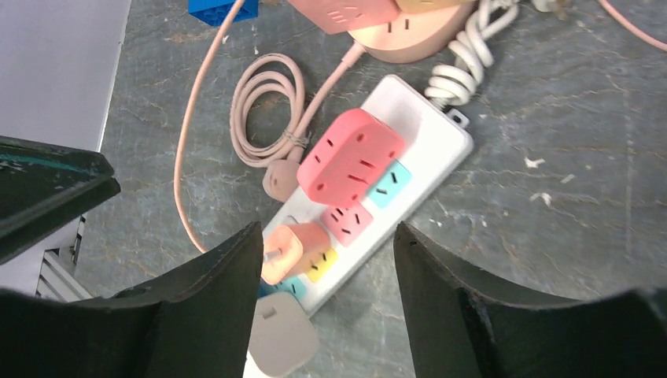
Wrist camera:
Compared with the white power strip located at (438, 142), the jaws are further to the left in the image.
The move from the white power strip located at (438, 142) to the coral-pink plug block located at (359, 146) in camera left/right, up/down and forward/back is 55 mm to the left, 6 mm down and 22 mm back.
